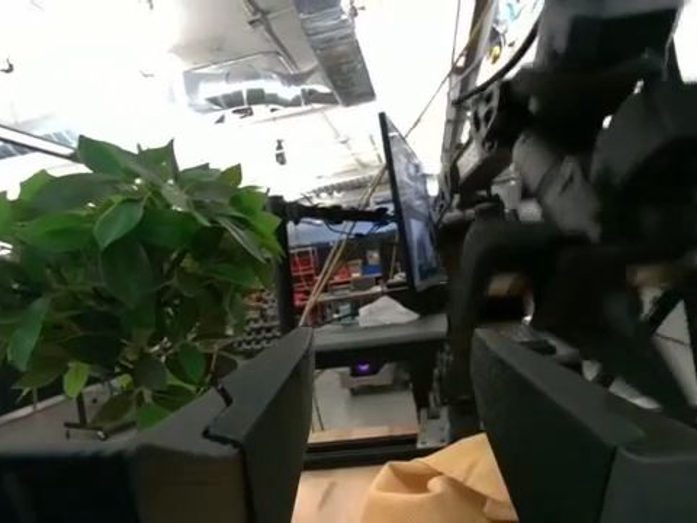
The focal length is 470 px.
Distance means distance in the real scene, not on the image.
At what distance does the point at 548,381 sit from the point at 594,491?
0.02 m

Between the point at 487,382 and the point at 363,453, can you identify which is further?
the point at 363,453

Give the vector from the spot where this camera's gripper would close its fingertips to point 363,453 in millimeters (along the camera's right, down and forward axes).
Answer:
(12, 270, 594)

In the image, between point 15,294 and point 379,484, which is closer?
point 15,294

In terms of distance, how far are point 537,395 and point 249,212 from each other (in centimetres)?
28.0

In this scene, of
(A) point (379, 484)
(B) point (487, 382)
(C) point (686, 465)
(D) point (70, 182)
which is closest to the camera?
(C) point (686, 465)

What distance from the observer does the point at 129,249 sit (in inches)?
10.53

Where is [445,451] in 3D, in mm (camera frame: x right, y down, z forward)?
(121, 237, 583)

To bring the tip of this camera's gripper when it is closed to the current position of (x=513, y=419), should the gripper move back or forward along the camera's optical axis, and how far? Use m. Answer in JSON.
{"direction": "back", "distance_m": 0.026}

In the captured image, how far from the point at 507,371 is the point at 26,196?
273 millimetres

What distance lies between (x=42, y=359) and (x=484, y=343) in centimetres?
30.8

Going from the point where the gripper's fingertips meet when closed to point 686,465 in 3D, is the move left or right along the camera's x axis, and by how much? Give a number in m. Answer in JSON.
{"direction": "right", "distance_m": 0.024}

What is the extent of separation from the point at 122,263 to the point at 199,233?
4.8cm

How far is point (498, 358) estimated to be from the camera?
8.9 cm

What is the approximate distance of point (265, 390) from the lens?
7.3 cm

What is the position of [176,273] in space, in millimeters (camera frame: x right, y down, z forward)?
(-103, 7, 283)

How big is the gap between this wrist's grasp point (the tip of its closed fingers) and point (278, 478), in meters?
0.04

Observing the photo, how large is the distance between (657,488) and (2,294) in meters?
0.35

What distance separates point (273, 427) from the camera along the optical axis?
2.80 inches

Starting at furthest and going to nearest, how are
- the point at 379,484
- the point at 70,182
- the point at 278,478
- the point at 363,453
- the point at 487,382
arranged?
1. the point at 363,453
2. the point at 379,484
3. the point at 70,182
4. the point at 487,382
5. the point at 278,478

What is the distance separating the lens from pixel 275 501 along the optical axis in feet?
0.24

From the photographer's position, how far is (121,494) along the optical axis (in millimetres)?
36

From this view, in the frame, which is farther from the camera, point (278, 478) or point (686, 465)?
point (278, 478)

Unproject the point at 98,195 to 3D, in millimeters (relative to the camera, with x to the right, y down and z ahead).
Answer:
(-141, -37, 264)

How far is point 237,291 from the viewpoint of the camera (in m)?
0.31

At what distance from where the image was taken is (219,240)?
0.30 metres

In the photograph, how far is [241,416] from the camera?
6.5 cm
